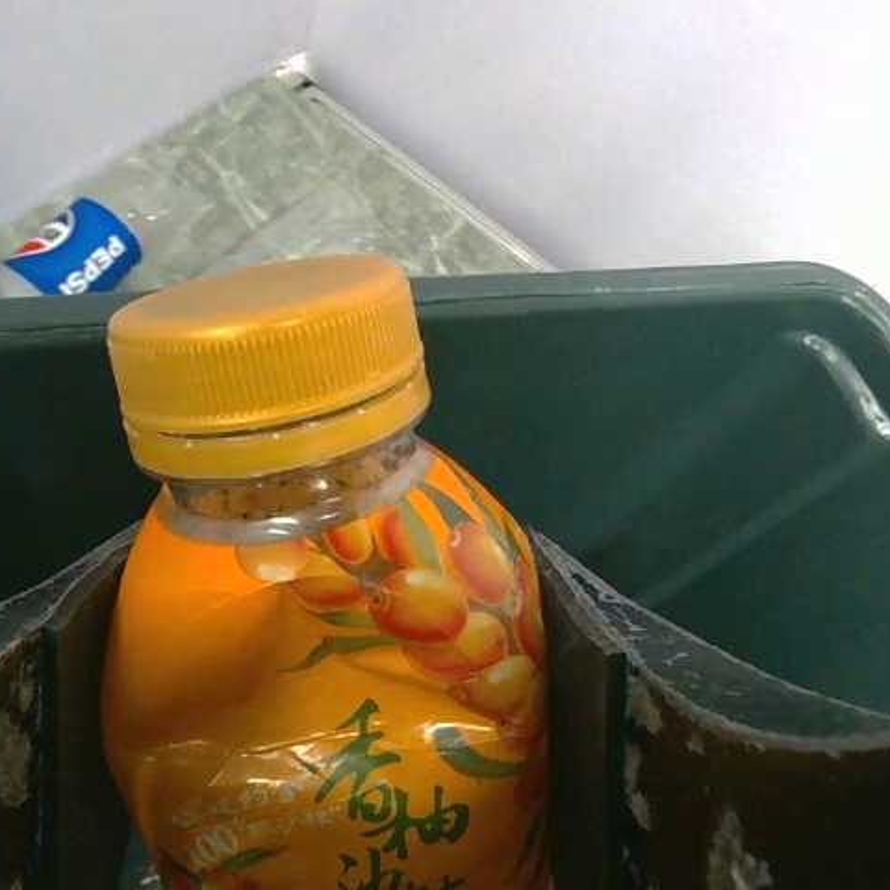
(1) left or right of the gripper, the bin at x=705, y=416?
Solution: right
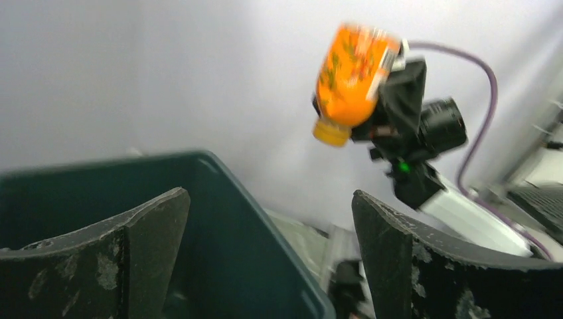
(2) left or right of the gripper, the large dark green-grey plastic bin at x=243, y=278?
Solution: left
